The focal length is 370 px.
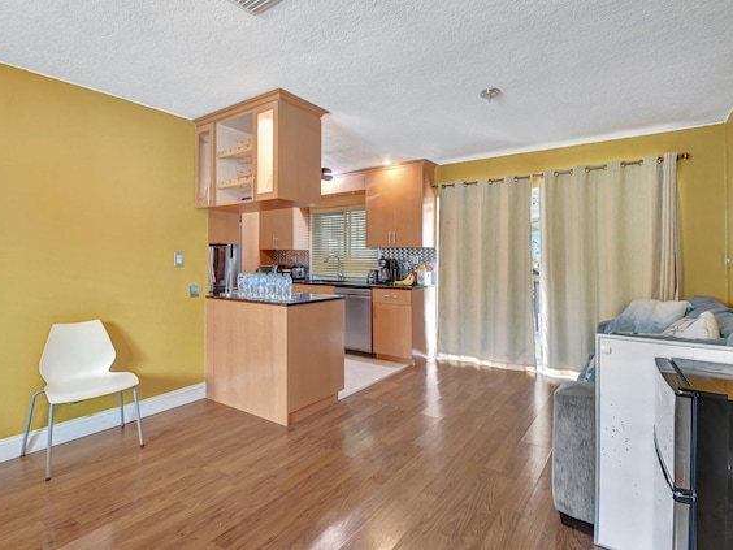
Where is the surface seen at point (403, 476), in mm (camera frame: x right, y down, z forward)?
(220, 1177, 2136)

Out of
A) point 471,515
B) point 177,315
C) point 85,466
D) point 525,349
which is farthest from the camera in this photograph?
point 525,349

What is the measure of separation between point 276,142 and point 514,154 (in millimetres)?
2795

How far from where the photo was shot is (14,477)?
2224 millimetres

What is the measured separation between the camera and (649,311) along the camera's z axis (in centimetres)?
295

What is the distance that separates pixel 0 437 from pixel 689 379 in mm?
3604

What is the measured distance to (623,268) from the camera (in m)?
3.50

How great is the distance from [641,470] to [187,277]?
3.43 m

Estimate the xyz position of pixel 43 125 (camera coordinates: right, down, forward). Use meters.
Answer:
(-2.17, -1.01, 2.57)

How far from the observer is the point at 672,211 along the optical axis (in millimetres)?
3257

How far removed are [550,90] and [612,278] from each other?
6.48ft

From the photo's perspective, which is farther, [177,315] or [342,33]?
[177,315]

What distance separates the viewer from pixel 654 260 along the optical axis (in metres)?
3.34

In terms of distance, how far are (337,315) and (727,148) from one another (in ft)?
12.1

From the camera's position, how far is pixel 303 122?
2.98m

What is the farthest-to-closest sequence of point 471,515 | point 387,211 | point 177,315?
1. point 387,211
2. point 177,315
3. point 471,515

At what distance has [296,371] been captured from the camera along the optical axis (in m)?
2.86

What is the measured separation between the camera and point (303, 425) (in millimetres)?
2808

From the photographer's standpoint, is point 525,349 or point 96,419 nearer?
point 96,419

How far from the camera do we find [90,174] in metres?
2.78

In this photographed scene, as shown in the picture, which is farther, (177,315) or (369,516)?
(177,315)

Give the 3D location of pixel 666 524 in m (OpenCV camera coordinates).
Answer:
(1.00, 0.83, 1.18)

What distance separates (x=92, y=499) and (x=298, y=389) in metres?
1.30
